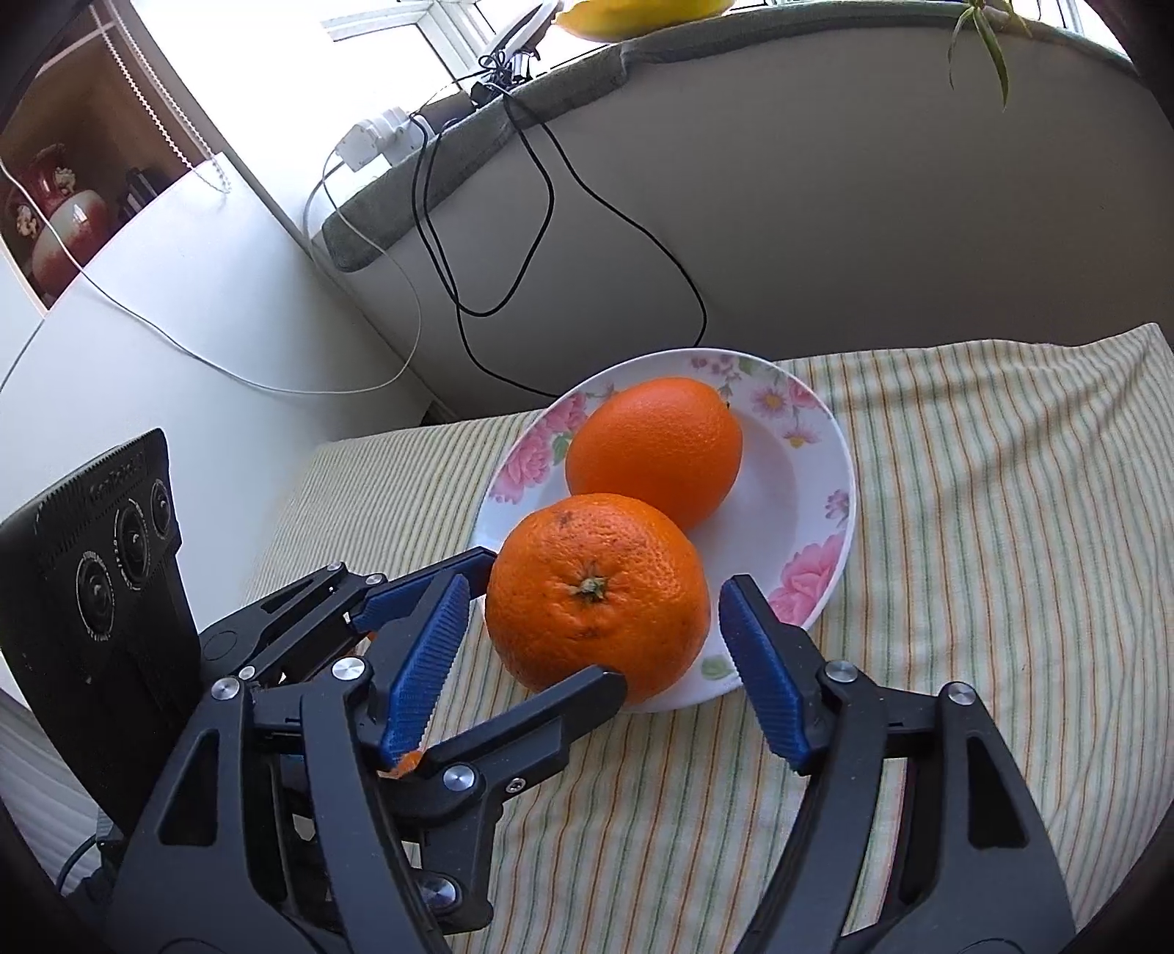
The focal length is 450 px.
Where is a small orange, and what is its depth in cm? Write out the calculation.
Pixel: (662, 442)
Opposite edges: (586, 421), (738, 470)
Size in the image = √((738 − 586)² + (470 − 421)²) = 160 px
Physical size ≈ 6.4 cm
Depth = focal length × physical size ÷ size in the image = 450 × 6.4 ÷ 160 = 18.0 cm
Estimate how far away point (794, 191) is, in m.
0.306
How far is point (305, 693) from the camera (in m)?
0.062
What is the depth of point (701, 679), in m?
0.140
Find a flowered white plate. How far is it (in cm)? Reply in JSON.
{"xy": [784, 525], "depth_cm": 17.3}
